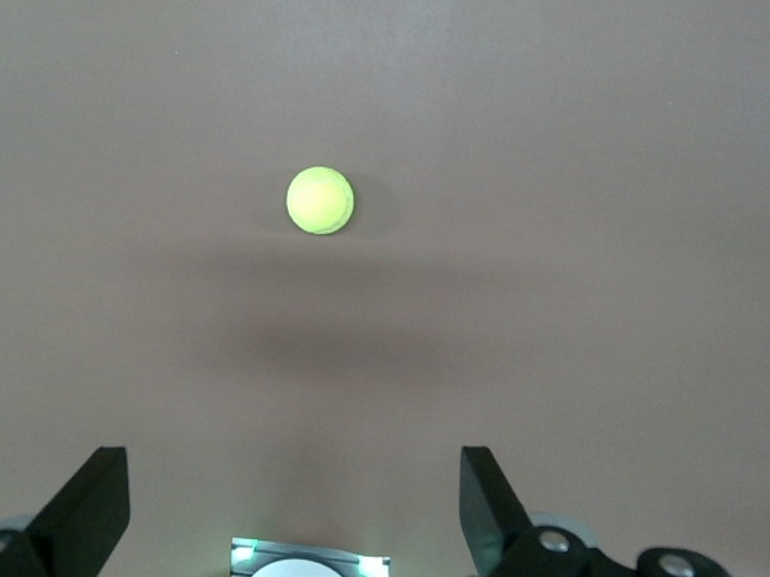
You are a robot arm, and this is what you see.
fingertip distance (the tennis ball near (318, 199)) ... 38.2 cm.
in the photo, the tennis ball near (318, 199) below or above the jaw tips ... Above.
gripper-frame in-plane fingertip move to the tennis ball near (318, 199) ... Left: 0.2 cm and up: 7.0 cm.
